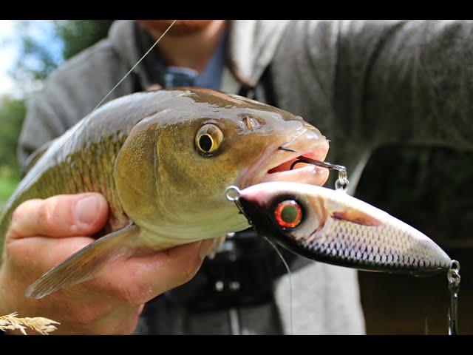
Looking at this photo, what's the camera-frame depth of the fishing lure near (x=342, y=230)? 0.344 meters
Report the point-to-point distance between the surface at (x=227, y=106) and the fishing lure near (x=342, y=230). 0.105 meters
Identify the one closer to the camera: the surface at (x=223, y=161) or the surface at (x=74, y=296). the surface at (x=223, y=161)
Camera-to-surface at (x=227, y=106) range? 0.407 meters
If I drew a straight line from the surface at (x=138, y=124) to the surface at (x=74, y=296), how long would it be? 0.137 meters
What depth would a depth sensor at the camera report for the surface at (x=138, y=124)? 0.445 meters
